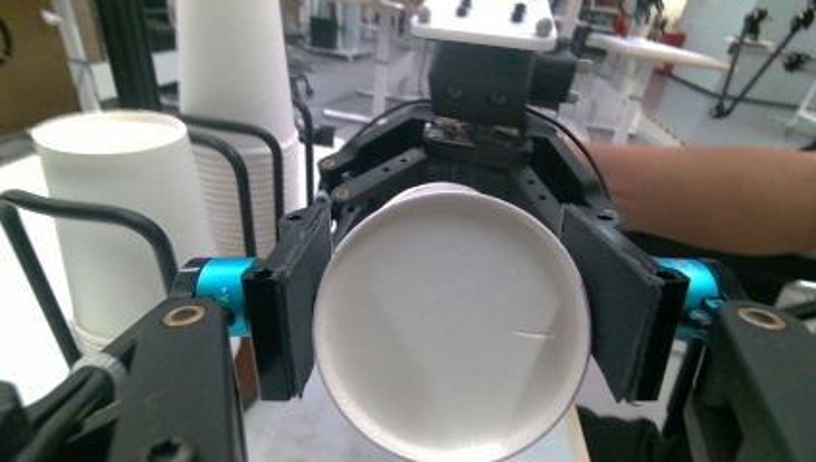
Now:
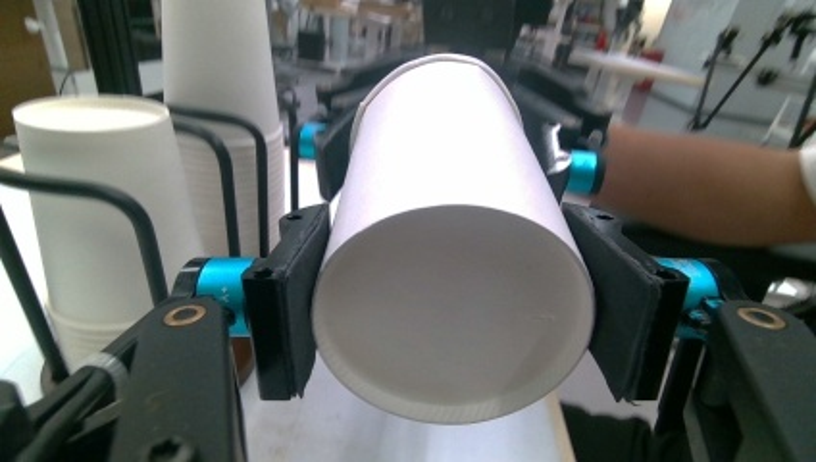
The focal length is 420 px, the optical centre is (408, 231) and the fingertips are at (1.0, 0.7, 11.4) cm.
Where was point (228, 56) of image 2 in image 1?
[242, 64]
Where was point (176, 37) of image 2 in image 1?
[191, 43]
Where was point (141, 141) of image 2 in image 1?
[159, 160]
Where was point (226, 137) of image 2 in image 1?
[241, 146]
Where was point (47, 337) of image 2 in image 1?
[73, 352]
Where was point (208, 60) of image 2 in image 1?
[223, 67]
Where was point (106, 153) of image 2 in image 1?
[125, 173]
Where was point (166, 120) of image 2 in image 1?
[183, 137]
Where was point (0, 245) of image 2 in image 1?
[26, 263]
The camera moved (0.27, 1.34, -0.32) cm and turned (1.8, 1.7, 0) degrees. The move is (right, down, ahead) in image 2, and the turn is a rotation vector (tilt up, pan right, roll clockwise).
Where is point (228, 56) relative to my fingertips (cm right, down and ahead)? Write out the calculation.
In image 1: (242, 64)
Lens distortion: small
Corrected for the turn = (242, 64) rotated by (-1.8, -1.7, 0) degrees = (230, 77)
Shift in y = 77 - 56 = 21 px
Pixels from centre = 77 - 231 = -154 px
Depth = (focal length · move down - pixels from centre · move ahead) / shift = (420 · 1.34 - (-154) · (-0.32)) / 21 = (562.8 - 49.28) / 21 = 513.52 / 21 = 24.5 cm
Right of the camera = (x - centre x) · depth / focal length = (228 - 408) · 24.5 / 420 = -10.5 cm
Down from the camera = (y - centre y) · depth / focal length = (56 - 231) · 24.5 / 420 = -10.2 cm
Offset = (right, down, depth) - fingertips = (-10.5, -10.2, 24.5) - (1.0, 0.7, 11.4) = (-11.5, -10.9, 13.1) cm
If I closed now, would that point be between the fingertips? no
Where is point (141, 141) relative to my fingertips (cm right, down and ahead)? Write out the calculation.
In image 1: (159, 160)
Lens distortion: small
Corrected for the turn = (159, 160) rotated by (-1.8, -1.7, 0) degrees = (143, 172)
Shift in y = 172 - 141 = 31 px
Pixels from centre = 172 - 231 = -59 px
Depth = (focal length · move down - pixels from centre · move ahead) / shift = (420 · 1.34 - (-59) · (-0.32)) / 31 = (562.8 - 18.88) / 31 = 543.92 / 31 = 17.5 cm
Right of the camera ≈ -11.3 cm
Down from the camera ≈ -3.8 cm
Offset = (right, down, depth) - fingertips = (-11.3, -3.8, 17.5) - (1.0, 0.7, 11.4) = (-12.3, -4.5, 6.1) cm
If I closed now, would that point be between the fingertips? no
